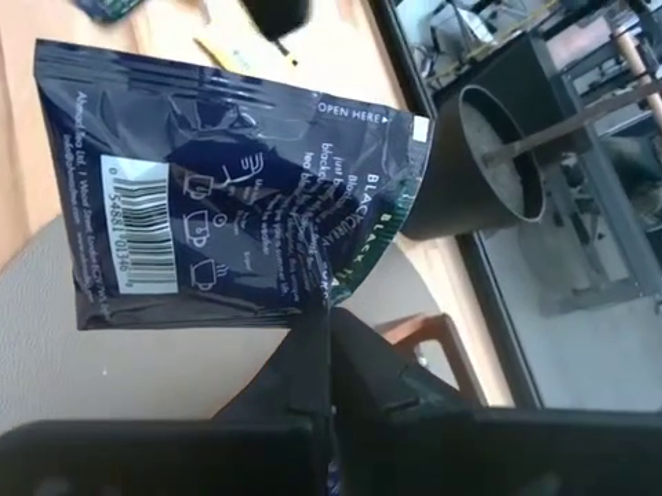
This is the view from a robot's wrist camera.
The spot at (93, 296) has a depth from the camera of 10 cm.
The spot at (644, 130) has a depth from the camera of 287 cm.
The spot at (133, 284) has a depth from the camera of 10 cm.
